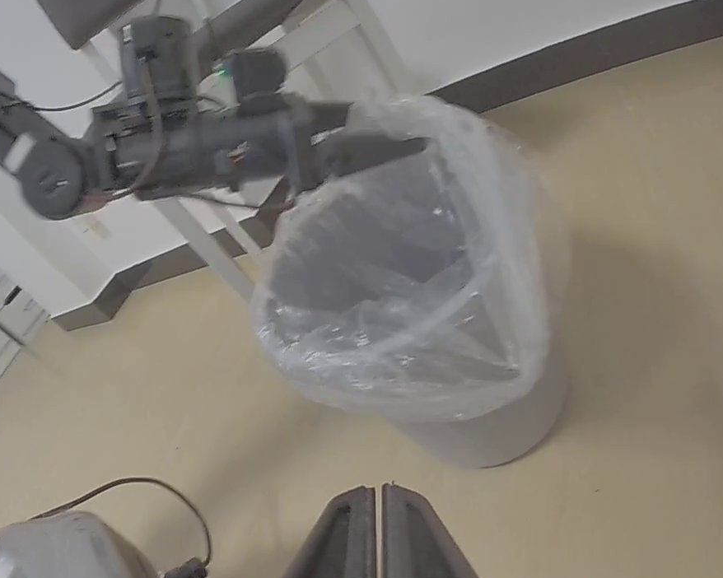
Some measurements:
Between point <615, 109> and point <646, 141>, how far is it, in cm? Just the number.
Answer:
13.7
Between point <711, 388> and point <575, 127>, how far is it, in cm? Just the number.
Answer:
54.7
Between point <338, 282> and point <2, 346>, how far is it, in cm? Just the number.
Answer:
281.9
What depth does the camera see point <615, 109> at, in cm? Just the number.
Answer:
66.5
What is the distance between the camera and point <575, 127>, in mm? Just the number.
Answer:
694
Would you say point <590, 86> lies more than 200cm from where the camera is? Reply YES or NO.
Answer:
NO
